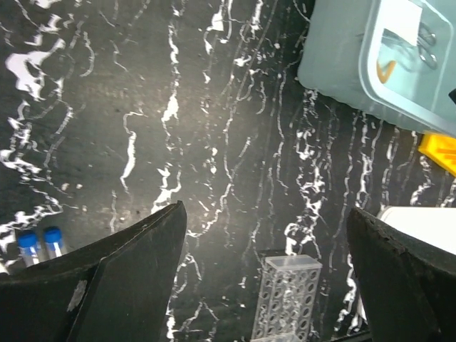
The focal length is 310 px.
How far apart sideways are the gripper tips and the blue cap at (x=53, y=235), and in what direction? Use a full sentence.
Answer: Measured sideways from the fingers, the position of the blue cap at (x=53, y=235) is 20.0 cm to the left.
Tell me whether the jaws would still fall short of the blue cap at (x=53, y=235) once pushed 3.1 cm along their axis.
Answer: Yep.
